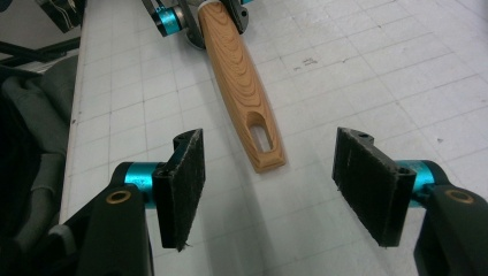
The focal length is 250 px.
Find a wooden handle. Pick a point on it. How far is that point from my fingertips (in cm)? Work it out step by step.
Where the fingertips would meet: at (263, 152), depth ≈ 11.2 cm
Wooden handle: at (236, 74), depth ≈ 13.8 cm
Forward = object depth - fingertip depth = 13.8 - 11.2 = 2.6 cm
Right of the fingertips ≈ -1.3 cm
Down from the fingertips ≈ -4.1 cm
Total distance = √(forward² + right² + down²) = √(2.6² + (-1.3)² + (-4.1)²) = 5.0 cm
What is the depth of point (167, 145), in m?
0.146
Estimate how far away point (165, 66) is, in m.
0.181
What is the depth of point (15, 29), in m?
1.474
